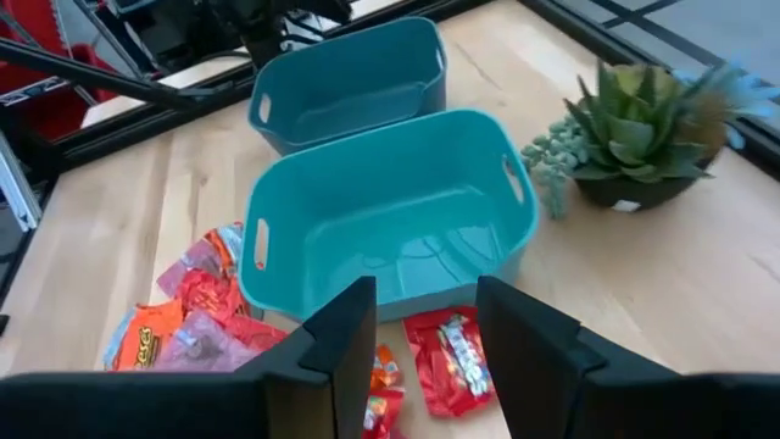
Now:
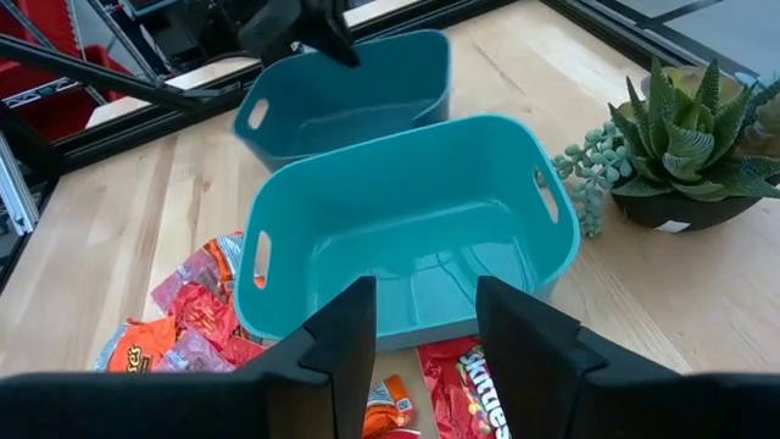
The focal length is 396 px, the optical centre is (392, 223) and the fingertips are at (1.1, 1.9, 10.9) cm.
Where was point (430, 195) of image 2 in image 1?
[415, 183]
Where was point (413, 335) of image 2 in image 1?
[398, 306]
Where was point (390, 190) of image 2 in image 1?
[379, 179]
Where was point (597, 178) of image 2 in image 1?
[560, 165]
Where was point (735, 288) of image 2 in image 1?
[677, 259]
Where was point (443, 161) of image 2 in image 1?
[426, 152]
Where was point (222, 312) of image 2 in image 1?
[225, 294]
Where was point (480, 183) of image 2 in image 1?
[458, 172]
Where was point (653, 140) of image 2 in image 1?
[603, 130]
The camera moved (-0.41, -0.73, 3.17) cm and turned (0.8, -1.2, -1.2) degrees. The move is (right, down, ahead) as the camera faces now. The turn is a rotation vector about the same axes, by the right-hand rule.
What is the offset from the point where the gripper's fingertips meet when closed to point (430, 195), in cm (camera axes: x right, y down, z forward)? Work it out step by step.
Match in image 1: (415, 183)
Lens distortion: small
Corrected for the turn = (415, 183) rotated by (-0.8, 1.2, 1.2) degrees = (424, 189)
Parallax in x = 424 - 430 = -6 px, too small to triangulate
Depth by eye ≈ 33.1 cm
Right of the camera = (x - centre x) * depth / focal length = (430 - 392) * 33.1 / 396 = 3.2 cm
Down from the camera = (y - centre y) * depth / focal length = (195 - 223) * 33.1 / 396 = -2.3 cm
Offset = (right, down, depth) - fingertips = (3.2, -2.3, 33.1) - (1.1, 1.9, 10.9) = (2.1, -4.2, 22.2) cm
If I closed now, would that point be between the fingertips? no
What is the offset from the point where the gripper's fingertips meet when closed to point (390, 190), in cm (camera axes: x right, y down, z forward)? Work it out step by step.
Match in image 1: (379, 179)
Lens distortion: small
Corrected for the turn = (379, 179) rotated by (-0.8, 1.2, 1.2) degrees = (388, 184)
Parallax in y = 184 - 190 = -6 px, too small to triangulate
Depth by eye ≈ 32.7 cm
Right of the camera = (x - centre x) * depth / focal length = (390 - 392) * 32.7 / 396 = -0.2 cm
Down from the camera = (y - centre y) * depth / focal length = (190 - 223) * 32.7 / 396 = -2.7 cm
Offset = (right, down, depth) - fingertips = (-0.2, -2.7, 32.7) - (1.1, 1.9, 10.9) = (-1.3, -4.6, 21.8) cm
If I closed now, would that point be between the fingertips? no
